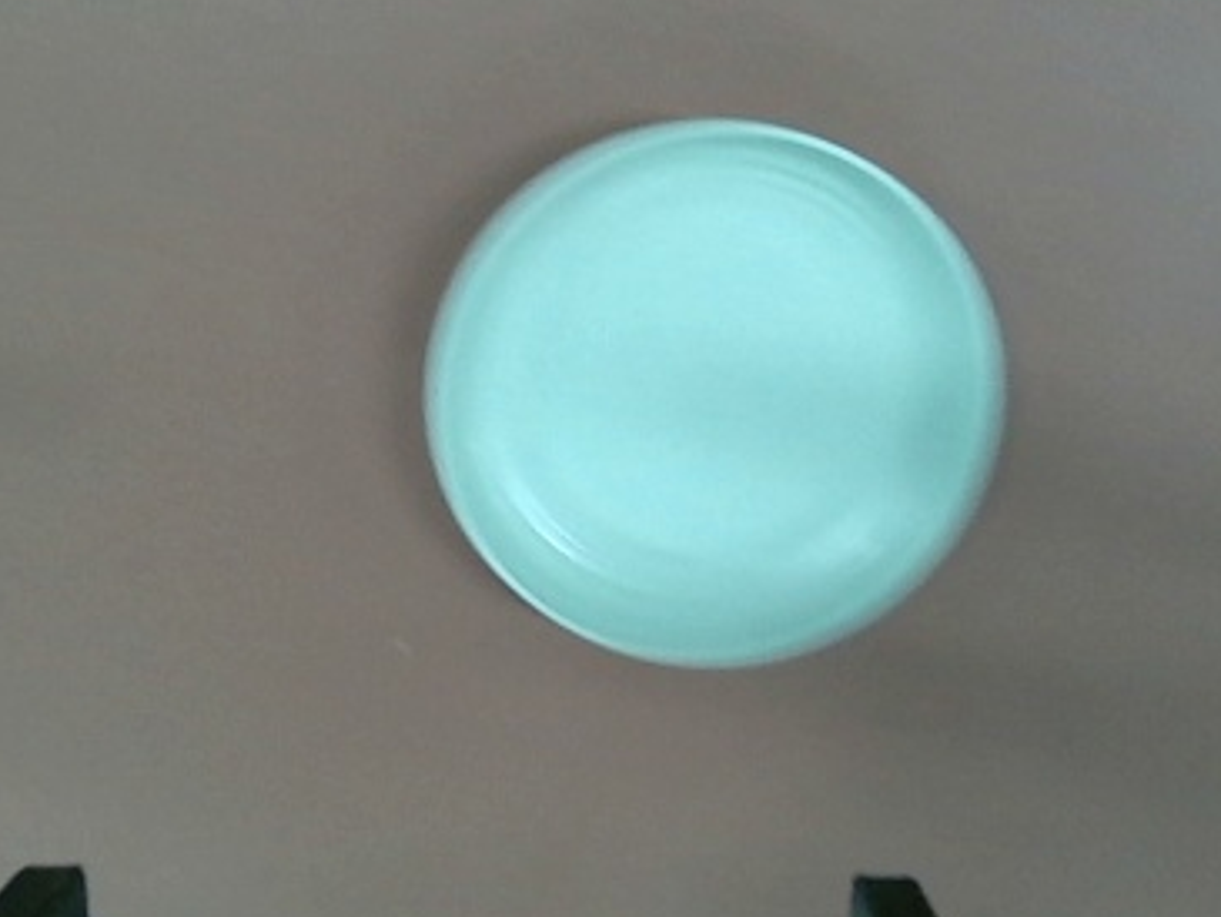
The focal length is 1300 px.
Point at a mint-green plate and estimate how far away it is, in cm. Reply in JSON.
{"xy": [717, 359], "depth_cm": 47.1}
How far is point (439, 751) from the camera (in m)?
0.53
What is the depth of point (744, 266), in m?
0.46
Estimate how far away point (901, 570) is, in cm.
47.6
